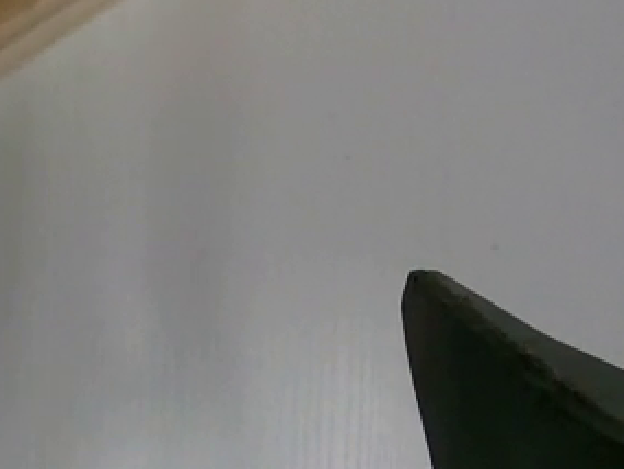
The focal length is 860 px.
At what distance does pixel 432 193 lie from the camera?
0.338 m

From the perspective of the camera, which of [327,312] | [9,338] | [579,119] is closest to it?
[9,338]

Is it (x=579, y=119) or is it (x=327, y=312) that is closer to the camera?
(x=327, y=312)

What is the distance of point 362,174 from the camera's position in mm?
330

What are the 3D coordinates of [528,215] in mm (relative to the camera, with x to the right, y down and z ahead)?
(84, -8, 350)

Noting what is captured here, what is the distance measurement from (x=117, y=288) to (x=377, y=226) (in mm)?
101

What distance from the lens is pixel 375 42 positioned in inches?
13.27

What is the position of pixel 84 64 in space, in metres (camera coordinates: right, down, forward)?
(-0.083, -0.062, 0.301)

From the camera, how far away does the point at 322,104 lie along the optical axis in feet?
1.076

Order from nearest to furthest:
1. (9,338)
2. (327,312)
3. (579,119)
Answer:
(9,338) < (327,312) < (579,119)

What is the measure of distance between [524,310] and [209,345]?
125 millimetres

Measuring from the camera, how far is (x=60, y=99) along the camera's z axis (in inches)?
11.67

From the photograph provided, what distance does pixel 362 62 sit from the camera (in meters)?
0.335

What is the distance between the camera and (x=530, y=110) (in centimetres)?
35.5

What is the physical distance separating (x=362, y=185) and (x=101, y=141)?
100 mm

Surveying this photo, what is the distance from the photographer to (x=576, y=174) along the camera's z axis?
359 millimetres

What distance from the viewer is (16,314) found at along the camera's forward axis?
0.285 meters

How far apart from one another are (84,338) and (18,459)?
4.6 cm

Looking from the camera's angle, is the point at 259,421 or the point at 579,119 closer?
the point at 259,421

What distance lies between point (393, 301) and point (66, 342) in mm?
122

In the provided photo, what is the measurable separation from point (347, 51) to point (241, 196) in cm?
7.1

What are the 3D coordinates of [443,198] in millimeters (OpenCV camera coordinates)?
(49, -15, 340)

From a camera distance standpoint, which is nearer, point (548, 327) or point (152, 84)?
point (152, 84)
